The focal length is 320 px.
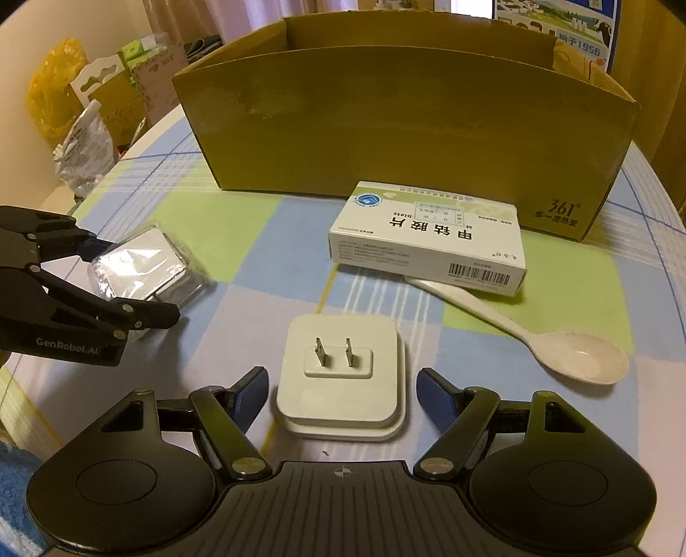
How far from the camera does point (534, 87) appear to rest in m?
0.130

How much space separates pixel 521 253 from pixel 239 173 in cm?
23.8

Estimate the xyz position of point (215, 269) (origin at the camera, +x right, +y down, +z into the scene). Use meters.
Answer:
(-0.097, -0.020, 0.233)

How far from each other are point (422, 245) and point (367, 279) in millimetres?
46

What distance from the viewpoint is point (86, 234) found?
7.20 inches

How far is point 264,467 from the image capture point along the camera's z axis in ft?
0.179

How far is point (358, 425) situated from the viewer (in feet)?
0.425

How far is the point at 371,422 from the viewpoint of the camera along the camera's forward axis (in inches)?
4.89

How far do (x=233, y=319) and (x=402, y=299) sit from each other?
0.366 ft

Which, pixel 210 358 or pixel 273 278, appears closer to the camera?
pixel 210 358

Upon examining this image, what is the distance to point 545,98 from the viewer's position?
132 millimetres

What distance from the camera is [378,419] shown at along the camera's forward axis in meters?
0.124

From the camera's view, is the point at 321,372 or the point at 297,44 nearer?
the point at 321,372

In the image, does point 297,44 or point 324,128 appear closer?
point 324,128

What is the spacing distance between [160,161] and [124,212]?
0.335 ft

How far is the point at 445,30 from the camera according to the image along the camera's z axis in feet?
0.831

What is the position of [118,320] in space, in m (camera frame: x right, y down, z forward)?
(-0.117, 0.013, 0.138)

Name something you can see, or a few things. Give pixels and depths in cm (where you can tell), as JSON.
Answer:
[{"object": "white medicine box", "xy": [429, 240], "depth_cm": 18.4}, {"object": "white plug adapter", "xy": [341, 381], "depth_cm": 13.3}, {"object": "white spoon", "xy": [553, 343], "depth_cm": 16.3}, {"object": "clear-wrapped square packet", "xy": [142, 268]}, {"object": "brown cardboard box", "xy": [403, 124], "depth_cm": 18.5}]
